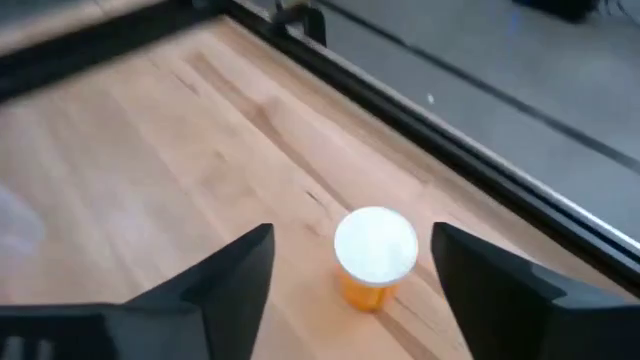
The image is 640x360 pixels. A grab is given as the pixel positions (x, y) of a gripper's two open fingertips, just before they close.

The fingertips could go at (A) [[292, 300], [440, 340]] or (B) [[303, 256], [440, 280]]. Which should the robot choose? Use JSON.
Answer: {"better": "B", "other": "slips"}

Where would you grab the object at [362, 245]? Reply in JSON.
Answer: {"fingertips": [[319, 249], [424, 281]]}

